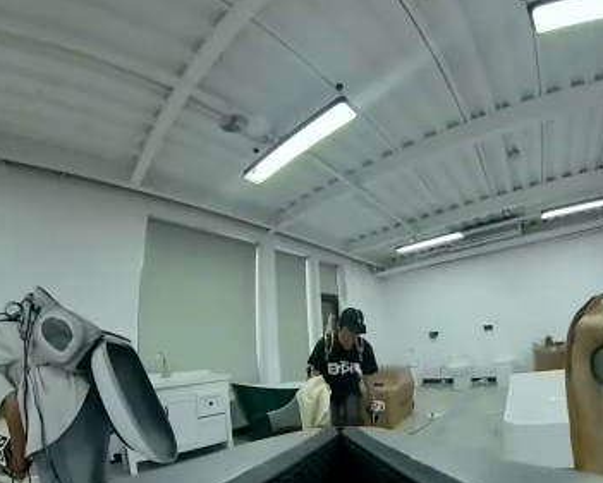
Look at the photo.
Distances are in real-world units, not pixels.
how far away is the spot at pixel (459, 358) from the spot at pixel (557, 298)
Around 2.03 meters.
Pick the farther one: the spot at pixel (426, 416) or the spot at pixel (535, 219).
The spot at pixel (535, 219), it's more distant.
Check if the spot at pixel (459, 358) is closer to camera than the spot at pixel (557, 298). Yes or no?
No.
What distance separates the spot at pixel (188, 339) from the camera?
Around 2.72 meters.
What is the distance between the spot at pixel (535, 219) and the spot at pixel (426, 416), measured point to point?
3.64 meters
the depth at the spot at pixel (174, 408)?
I'd say 1.85 meters.
